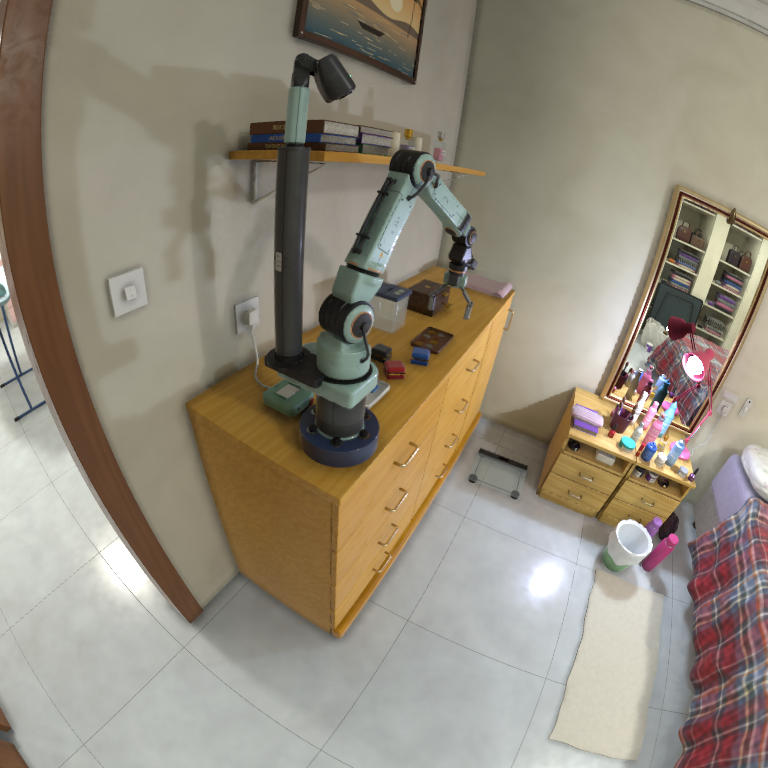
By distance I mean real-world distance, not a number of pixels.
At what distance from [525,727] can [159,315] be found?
169.4 cm

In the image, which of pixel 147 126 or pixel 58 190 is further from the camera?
pixel 147 126

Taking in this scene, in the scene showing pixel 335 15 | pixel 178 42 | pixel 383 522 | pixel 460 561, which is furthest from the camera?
pixel 460 561

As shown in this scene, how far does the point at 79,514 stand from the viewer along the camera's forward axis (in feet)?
4.457

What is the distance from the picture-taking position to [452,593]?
54.48 inches

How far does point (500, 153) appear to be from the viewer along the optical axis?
63.49 inches

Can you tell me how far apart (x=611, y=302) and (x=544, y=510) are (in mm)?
1131

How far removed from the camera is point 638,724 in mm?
814

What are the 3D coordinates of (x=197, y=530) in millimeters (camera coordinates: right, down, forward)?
(-588, 462, 1041)

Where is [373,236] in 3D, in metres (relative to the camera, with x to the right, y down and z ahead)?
(-0.017, -0.241, 0.591)

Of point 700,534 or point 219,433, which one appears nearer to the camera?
point 219,433

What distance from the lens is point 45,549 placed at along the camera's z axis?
1.146 m

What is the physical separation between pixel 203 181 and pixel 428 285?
3.251ft

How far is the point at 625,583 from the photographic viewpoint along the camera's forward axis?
55.02 inches

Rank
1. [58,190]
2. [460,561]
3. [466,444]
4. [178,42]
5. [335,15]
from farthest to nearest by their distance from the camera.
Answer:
[466,444] → [460,561] → [335,15] → [178,42] → [58,190]

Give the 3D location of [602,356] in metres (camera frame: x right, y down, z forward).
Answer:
(1.183, -0.149, 1.826)

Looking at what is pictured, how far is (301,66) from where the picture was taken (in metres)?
0.419

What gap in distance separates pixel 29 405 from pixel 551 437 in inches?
137.70

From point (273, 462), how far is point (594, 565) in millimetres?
1627

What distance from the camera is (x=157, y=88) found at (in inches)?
17.96

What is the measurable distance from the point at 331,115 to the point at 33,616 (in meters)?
2.164

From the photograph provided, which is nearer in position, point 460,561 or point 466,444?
point 460,561

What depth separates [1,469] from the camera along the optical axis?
139.1 centimetres
